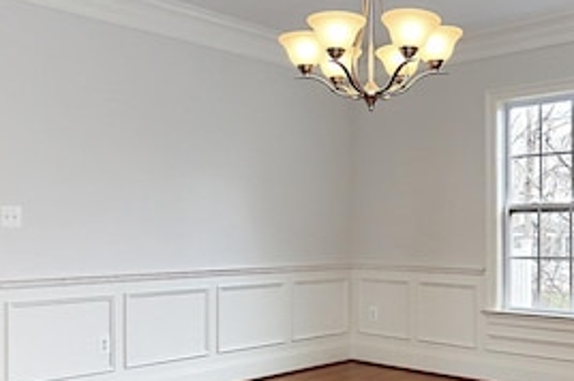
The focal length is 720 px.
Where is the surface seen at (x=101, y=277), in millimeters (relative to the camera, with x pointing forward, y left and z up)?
(4620, 1180, -567)

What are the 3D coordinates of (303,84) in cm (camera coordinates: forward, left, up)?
(609, -15, 87)

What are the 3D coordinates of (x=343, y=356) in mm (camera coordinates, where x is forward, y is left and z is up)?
(6245, -511, -1487)

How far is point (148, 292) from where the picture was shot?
488 centimetres

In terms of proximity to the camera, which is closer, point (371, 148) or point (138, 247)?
point (138, 247)

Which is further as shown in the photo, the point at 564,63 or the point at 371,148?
the point at 371,148

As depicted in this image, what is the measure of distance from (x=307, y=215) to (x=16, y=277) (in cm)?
252

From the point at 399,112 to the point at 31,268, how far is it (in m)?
3.22

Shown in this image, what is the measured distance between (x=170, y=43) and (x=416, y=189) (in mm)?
2267

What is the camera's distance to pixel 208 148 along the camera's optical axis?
532cm

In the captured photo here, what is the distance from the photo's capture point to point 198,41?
5.26 metres

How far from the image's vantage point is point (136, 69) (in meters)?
4.90

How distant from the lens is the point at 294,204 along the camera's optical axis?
593 cm

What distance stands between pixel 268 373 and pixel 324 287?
0.95 meters

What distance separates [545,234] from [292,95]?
230 cm

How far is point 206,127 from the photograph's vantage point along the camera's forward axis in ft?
17.5

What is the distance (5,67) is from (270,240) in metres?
2.35

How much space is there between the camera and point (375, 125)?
246 inches

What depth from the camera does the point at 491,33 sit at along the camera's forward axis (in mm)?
5382

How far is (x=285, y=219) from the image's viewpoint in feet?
19.2

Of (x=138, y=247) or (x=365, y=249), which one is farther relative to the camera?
(x=365, y=249)
